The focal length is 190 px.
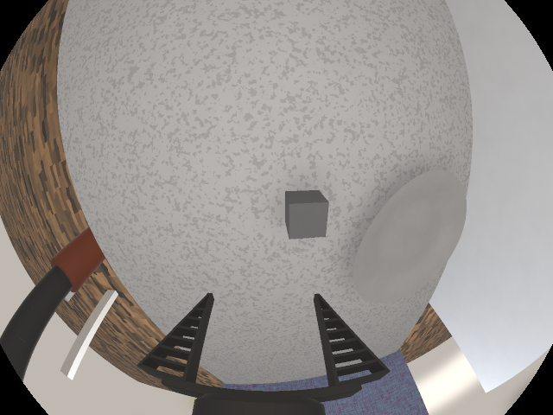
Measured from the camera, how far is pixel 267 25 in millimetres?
114

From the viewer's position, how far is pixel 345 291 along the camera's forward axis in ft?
0.79

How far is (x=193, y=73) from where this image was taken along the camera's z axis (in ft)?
0.42

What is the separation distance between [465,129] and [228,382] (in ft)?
2.64

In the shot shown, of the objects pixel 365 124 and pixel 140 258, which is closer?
pixel 365 124

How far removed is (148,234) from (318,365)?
478 millimetres

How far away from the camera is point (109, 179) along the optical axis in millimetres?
156

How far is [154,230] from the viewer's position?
18.4cm

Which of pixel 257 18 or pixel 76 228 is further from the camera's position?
pixel 76 228

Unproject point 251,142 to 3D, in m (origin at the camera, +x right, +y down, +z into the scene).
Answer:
(-0.021, -0.056, 0.157)

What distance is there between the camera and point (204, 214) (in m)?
0.18

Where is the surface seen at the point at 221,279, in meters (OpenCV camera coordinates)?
(-0.067, 0.088, 0.216)

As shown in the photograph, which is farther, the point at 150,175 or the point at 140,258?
the point at 140,258

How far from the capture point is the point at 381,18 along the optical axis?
0.11 meters

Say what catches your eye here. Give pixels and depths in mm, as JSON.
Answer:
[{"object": "cube", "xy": [306, 213], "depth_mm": 151}]

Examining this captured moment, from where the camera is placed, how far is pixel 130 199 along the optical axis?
0.551ft

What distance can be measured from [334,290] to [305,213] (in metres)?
0.15

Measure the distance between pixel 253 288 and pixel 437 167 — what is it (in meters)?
0.28
